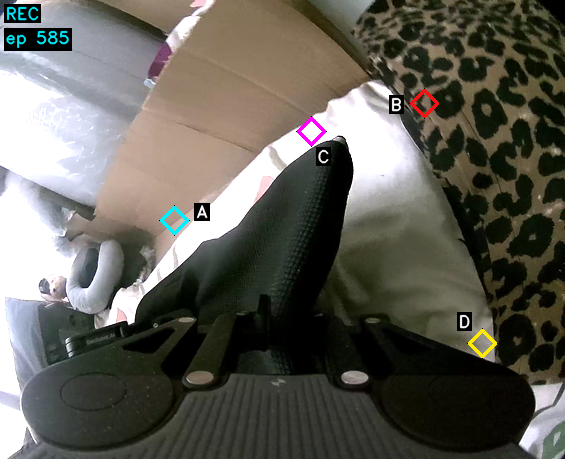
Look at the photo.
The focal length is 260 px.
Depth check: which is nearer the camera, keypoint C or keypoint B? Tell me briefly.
keypoint B

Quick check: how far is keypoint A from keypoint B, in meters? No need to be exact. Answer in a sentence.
I'd say 0.65 m.

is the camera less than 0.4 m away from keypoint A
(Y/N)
N

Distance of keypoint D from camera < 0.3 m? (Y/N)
Y

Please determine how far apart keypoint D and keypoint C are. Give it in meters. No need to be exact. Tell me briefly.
About 0.28 m.

